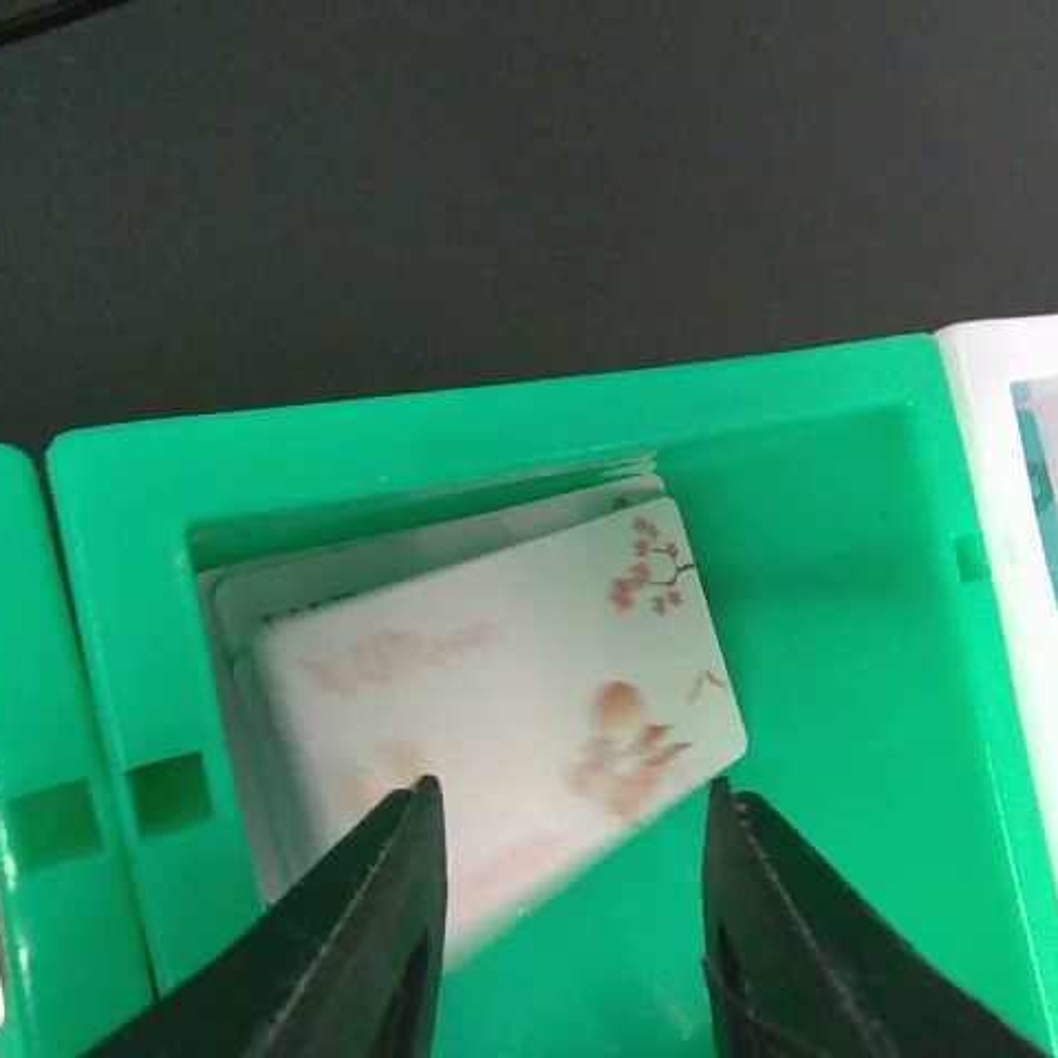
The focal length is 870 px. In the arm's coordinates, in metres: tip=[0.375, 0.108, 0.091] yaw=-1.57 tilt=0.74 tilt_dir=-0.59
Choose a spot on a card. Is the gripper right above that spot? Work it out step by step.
Card: pixel (547, 673)
Where the gripper would land: (428, 777)
Offset right in the image ≈ 0.021 m
Offset up in the image ≈ 0.017 m
Image right, in the arm's axes = (cos(yaw), sin(yaw)) = (cos(-1.57), sin(-1.57)) = (0.001, -1.000)
Image up, in the arm's axes = (-sin(yaw), cos(yaw)) = (1.000, 0.001)
Move = offset right · image right + offset up · image up = 0.021 · (0.001, -1.000) + 0.017 · (1.000, 0.001) = (0.017, -0.021) m
Target = tip + move = (0.375, 0.108) + (0.017, -0.021) = (0.392, 0.087) m
Length of the move = √(0.017² + (-0.021)²) = 0.027 m
Lined up (within 0.02 m)? 0.027 ≥ 0.02, so no
